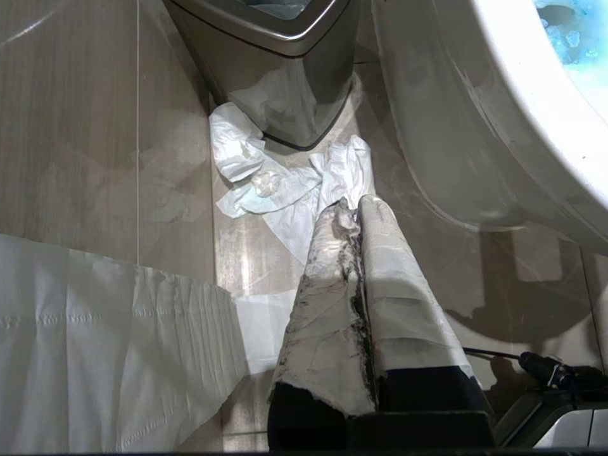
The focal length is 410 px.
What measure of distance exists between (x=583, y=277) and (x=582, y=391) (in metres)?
0.31

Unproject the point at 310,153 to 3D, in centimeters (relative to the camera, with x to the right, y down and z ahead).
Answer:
(1.4, -13.8, 76.1)

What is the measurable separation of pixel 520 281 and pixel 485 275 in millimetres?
62

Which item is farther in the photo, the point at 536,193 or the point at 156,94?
the point at 156,94

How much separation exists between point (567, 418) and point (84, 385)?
18.05 inches

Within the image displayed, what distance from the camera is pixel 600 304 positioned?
0.69 metres

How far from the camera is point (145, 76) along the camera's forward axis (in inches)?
20.04

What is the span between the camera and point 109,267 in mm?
184

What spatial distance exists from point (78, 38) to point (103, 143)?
9.0 cm

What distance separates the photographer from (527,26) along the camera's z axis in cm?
30.3

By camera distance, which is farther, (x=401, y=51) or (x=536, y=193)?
(x=401, y=51)

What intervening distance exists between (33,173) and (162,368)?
0.562ft

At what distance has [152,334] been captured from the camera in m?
0.23

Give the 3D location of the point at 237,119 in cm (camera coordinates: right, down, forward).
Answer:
(-11.5, -19.5, 74.2)

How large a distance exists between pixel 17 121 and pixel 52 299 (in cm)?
20.2

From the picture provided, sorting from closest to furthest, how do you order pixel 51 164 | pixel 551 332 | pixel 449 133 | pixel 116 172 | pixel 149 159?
pixel 51 164 < pixel 116 172 < pixel 149 159 < pixel 449 133 < pixel 551 332

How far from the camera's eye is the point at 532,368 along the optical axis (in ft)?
1.76

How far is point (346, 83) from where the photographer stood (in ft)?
2.33

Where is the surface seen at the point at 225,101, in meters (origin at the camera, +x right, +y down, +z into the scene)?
(-0.130, -0.216, 0.704)

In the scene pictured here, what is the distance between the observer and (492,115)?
0.34m

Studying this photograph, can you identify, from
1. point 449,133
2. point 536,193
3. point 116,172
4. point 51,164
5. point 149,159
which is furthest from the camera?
point 449,133

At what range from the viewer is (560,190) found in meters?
0.30

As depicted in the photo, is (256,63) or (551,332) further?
(551,332)
